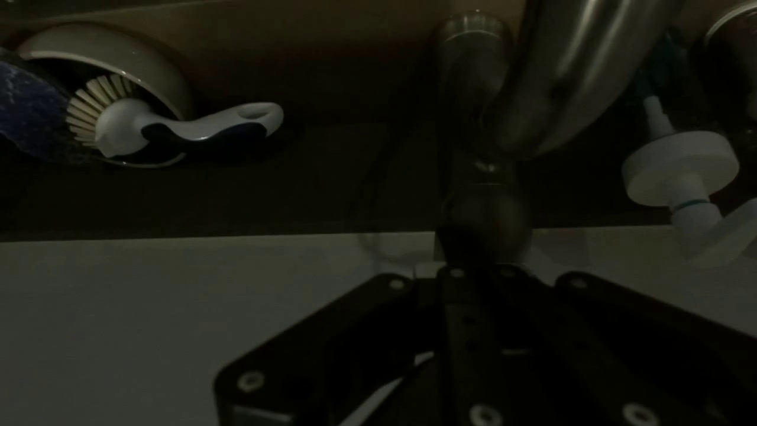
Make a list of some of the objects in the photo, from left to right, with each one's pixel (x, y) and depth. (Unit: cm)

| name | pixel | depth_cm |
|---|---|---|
| blue sponge | [33, 106] | 31.2 |
| white dish brush | [108, 116] | 32.0 |
| white ceramic bowl | [110, 51] | 30.4 |
| metal faucet | [570, 60] | 10.7 |

